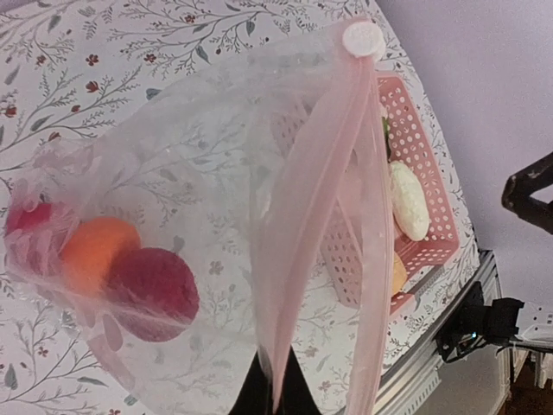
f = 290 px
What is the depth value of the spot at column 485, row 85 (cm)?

approximately 47.2 centimetres

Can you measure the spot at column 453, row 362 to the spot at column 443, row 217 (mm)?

approximately 344 millimetres

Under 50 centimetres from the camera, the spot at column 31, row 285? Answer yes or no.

yes

